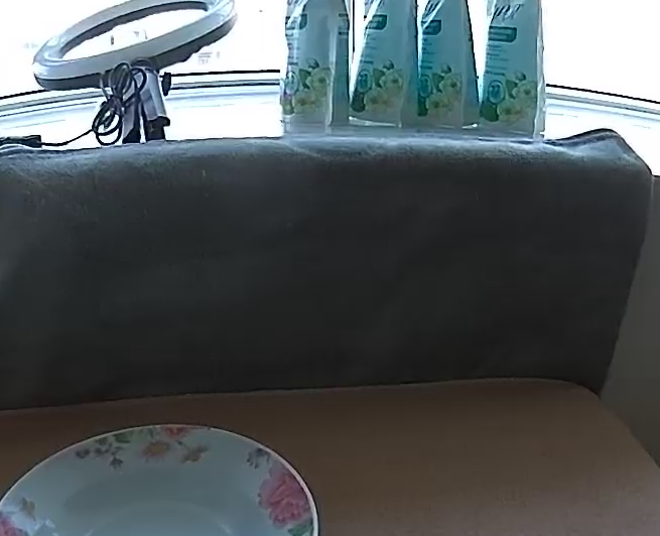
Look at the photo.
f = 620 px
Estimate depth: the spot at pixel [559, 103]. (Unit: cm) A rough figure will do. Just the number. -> 116
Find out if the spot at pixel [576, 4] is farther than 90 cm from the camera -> Yes
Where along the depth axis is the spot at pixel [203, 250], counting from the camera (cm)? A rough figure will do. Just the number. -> 39
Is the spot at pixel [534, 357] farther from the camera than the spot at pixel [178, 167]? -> Yes
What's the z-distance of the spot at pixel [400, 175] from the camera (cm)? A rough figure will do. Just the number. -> 40
